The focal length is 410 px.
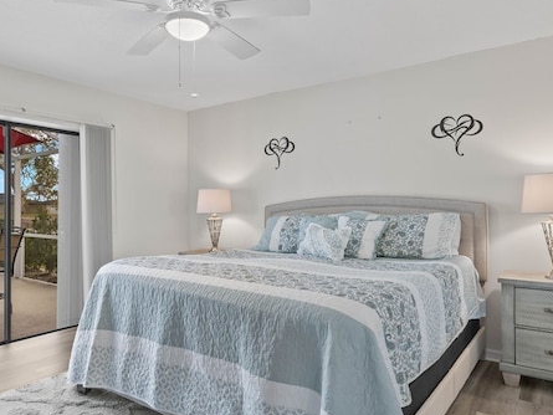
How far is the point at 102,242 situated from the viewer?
4.17m

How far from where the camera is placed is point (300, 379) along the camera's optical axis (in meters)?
1.65

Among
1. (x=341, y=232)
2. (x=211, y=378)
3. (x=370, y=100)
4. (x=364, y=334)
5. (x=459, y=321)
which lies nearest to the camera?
(x=364, y=334)

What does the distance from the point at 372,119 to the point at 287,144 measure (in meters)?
0.94

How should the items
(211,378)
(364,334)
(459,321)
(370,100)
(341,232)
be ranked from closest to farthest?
(364,334) < (211,378) < (459,321) < (341,232) < (370,100)

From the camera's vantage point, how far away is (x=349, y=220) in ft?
11.0

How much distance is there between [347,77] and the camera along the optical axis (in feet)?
12.9

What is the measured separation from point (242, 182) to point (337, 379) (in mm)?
3411

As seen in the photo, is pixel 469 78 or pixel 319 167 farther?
pixel 319 167

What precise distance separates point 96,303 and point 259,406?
1.30 m

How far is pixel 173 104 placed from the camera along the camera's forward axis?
16.1 feet

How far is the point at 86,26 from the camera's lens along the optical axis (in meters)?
2.75

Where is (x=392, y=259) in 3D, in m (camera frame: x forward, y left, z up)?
(3.13, -0.86, -0.39)

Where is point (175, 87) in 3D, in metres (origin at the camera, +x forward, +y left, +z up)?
(4.20, 1.05, 1.25)

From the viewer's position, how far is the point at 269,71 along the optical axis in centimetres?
374

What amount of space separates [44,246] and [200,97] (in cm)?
231

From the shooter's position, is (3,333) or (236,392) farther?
(3,333)

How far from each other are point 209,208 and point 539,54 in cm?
320

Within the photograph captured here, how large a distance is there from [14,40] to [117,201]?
1.88 meters

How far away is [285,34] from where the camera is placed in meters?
2.95

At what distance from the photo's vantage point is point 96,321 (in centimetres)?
241

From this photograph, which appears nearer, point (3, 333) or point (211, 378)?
point (211, 378)

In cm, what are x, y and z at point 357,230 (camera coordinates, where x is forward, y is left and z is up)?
(323, -63, -18)
